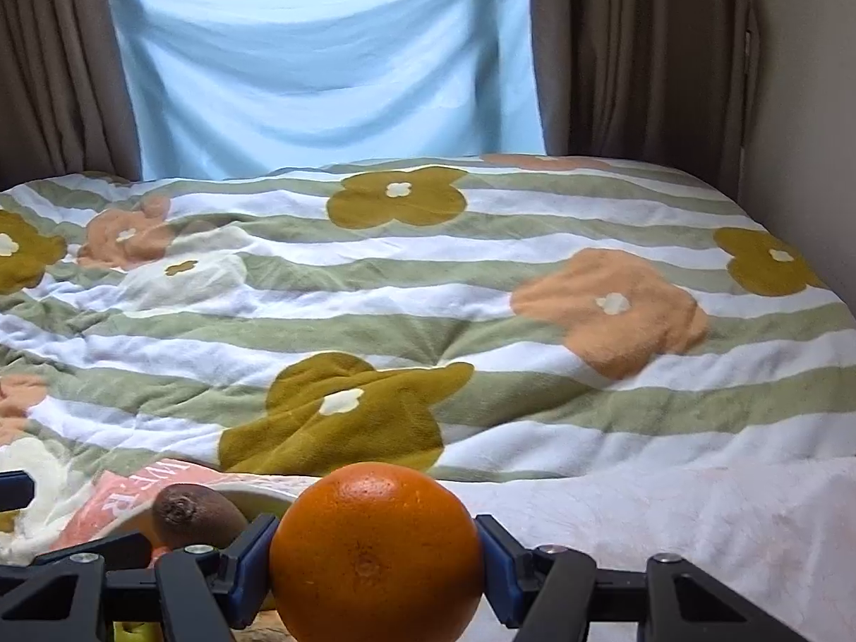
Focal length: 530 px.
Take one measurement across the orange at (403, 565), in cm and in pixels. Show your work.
Physical span ≈ 4.9 cm
Edge pixels: (269, 565), (482, 565)
Span in the image = 482 − 269 = 213 px
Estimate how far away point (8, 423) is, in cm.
67.6
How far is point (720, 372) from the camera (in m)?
0.59
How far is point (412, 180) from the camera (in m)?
0.99
